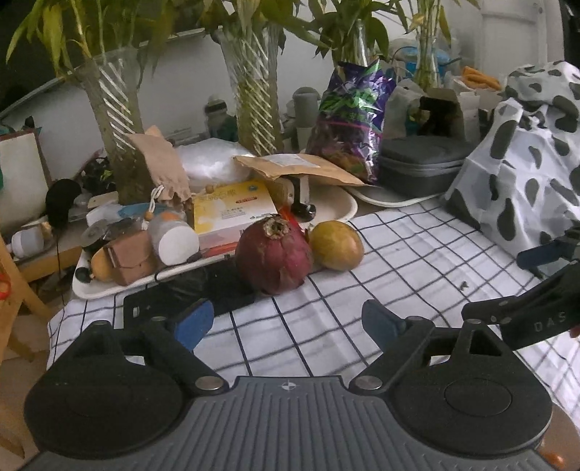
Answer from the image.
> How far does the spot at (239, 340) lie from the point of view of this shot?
23.7 centimeters.
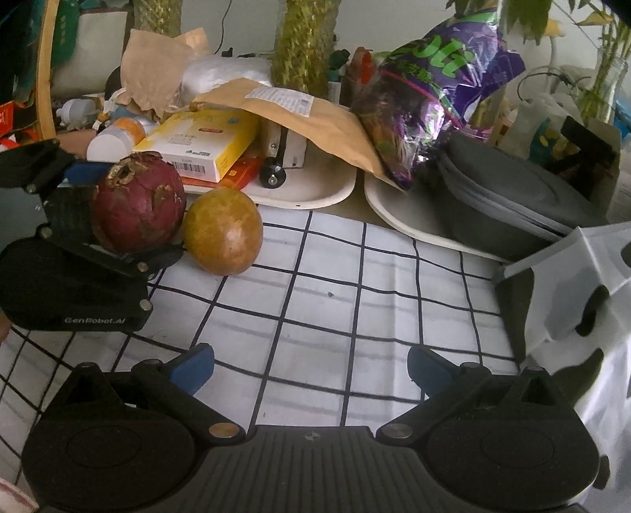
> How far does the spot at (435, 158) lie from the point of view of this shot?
24.7 centimeters.
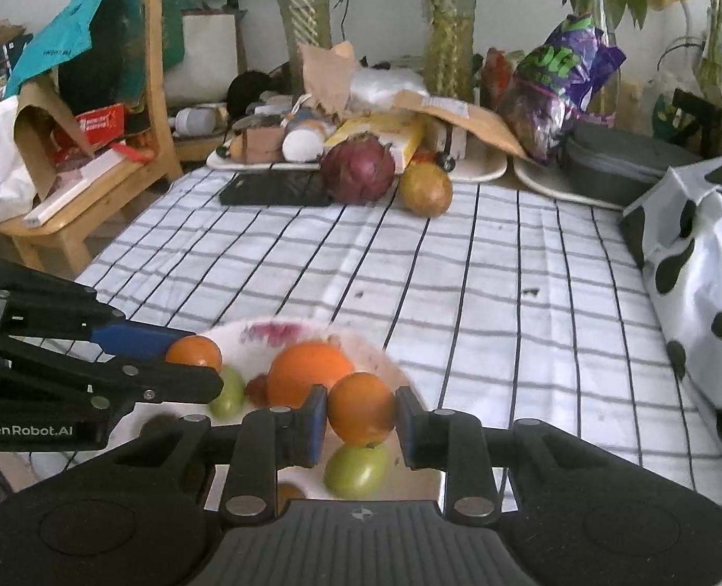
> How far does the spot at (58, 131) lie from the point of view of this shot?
76.5 centimeters.
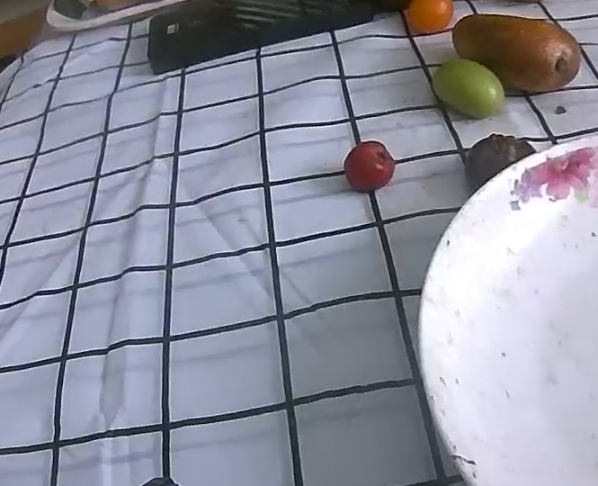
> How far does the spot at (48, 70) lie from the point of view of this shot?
44.8 centimeters.
